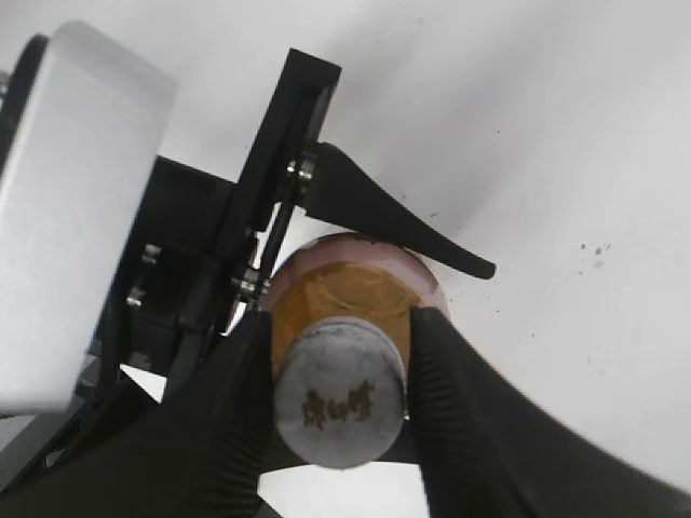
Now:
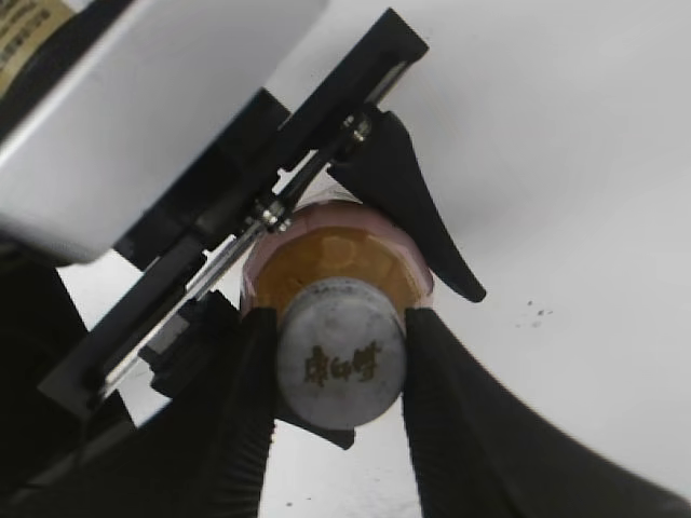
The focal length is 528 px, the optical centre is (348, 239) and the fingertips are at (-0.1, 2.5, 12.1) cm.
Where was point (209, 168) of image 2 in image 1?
[171, 269]
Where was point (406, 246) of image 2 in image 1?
[390, 258]
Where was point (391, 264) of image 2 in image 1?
[379, 282]
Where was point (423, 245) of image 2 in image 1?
[411, 246]
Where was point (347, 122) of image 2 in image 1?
[291, 167]
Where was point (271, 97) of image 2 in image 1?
[211, 176]
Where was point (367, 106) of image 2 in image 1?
[307, 142]
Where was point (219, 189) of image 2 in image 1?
[187, 283]
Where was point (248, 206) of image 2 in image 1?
[224, 285]
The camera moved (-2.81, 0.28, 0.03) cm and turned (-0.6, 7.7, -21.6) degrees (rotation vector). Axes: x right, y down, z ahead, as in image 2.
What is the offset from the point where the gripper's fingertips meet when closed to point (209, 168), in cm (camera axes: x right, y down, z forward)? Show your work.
Match in image 1: (171, 269)
Lens distortion: small
Corrected for the turn = (171, 269) rotated by (0.6, -7.7, 21.6) degrees = (92, 180)
Parallax in x = 92 − 209 = -117 px
Pixels from centre = 92 − 348 = -256 px
Depth = (focal length × move right − pixels from centre × move ahead) / parallax = (528 × (-2.81) − (-256) × 0.03) / (-117) = (-1483.68 − (-7.68)) / (-117) = -1476 / (-117) = 12.6 cm
Right of the camera = (x − centre x) × depth / focal length = (209 − 348) × 12.6 / 528 = -3.3 cm
Down from the camera = (y − centre y) × depth / focal length = (168 − 239) × 12.6 / 528 = -1.7 cm
From the fingertips = (right, down, depth) − fingertips = (-3.3, -1.7, 12.6) − (-0.1, 2.5, 12.1) = (-3.2, -4.2, 0.5) cm
If I closed now, would that point be between the fingertips? no
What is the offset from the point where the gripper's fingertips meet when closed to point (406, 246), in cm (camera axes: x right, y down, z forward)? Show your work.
Match in image 1: (390, 258)
Lens distortion: small
Corrected for the turn = (390, 258) rotated by (0.6, -7.7, 21.6) degrees = (312, 253)
Parallax in x = 312 − 406 = -94 px
Pixels from centre = 312 − 348 = -36 px
Depth = (focal length × move right − pixels from centre × move ahead) / parallax = (528 × (-2.81) − (-36) × 0.03) / (-94) = (-1483.68 − (-1.08)) / (-94) = -1482.6 / (-94) = 15.8 cm
Right of the camera = (x − centre x) × depth / focal length = (406 − 348) × 15.8 / 528 = 1.7 cm
Down from the camera = (y − centre y) × depth / focal length = (246 − 239) × 15.8 / 528 = 0.2 cm
From the fingertips = (right, down, depth) − fingertips = (1.7, 0.2, 15.8) − (-0.1, 2.5, 12.1) = (1.8, -2.3, 3.7) cm
If I closed now, would that point be between the fingertips? no
